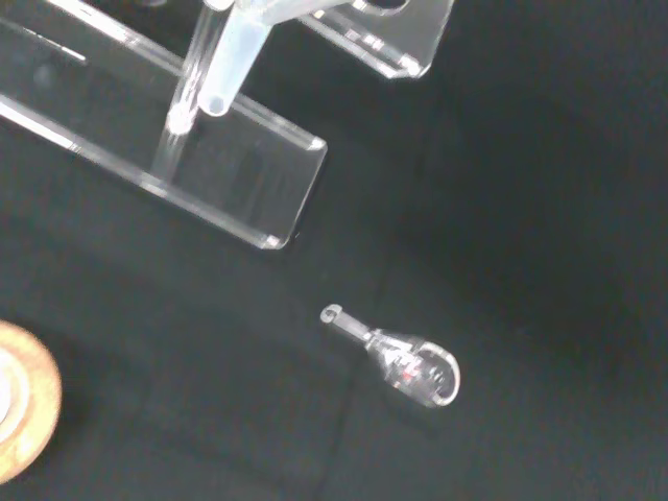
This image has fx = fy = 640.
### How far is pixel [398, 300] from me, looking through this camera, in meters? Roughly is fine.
0.46 meters

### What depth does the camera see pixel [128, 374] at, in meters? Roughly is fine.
0.37 meters

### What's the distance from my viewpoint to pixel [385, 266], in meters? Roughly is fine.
0.46 meters

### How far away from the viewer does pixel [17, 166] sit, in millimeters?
383 millimeters

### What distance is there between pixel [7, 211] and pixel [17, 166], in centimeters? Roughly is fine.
3 centimeters

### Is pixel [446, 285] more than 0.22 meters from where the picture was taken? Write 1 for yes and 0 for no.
1

